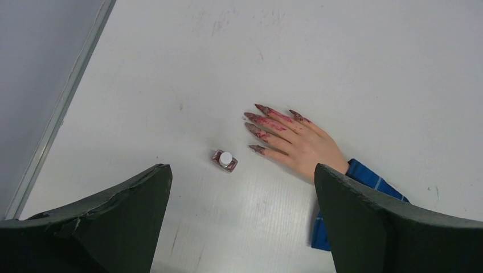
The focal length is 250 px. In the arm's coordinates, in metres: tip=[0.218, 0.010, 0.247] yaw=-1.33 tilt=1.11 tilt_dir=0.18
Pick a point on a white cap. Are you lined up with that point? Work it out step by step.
White cap: pixel (225, 157)
Spot straight below the gripper: (222, 185)
Error right in the picture ~ 0.002 m
Error up in the picture ~ 0.036 m
Picture right, in the arm's axes = (cos(yaw), sin(yaw)) = (cos(-1.33), sin(-1.33)) = (0.238, -0.971)
Picture up, in the arm's axes = (-sin(yaw), cos(yaw)) = (0.971, 0.238)
Move = error right * picture right + error up * picture up = 0.002 * (0.238, -0.971) + 0.036 * (0.971, 0.238) = (0.035, 0.007) m
Goal = tip + move = (0.218, 0.010) + (0.035, 0.007) = (0.253, 0.017) m
Distance to move = sqrt(0.035**2 + 0.007**2) = 0.036 m
Lined up (within 0.02 m)? 0.036 >= 0.02, so no
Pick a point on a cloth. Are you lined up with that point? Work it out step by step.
Cloth: pixel (359, 173)
Spot straight below the gripper: (222, 185)
Error right in the picture ~ 0.194 m
Error up in the picture ~ 0.017 m
Picture right, in the arm's axes = (cos(yaw), sin(yaw)) = (cos(-1.33), sin(-1.33)) = (0.238, -0.971)
Picture up, in the arm's axes = (-sin(yaw), cos(yaw)) = (0.971, 0.238)
Move = error right * picture right + error up * picture up = 0.194 * (0.238, -0.971) + 0.017 * (0.971, 0.238) = (0.063, -0.184) m
Goal = tip + move = (0.218, 0.010) + (0.063, -0.184) = (0.281, -0.174) m
Distance to move = sqrt(0.063**2 + (-0.184)**2) = 0.194 m
Lined up (within 0.02 m)? 0.194 >= 0.02, so no
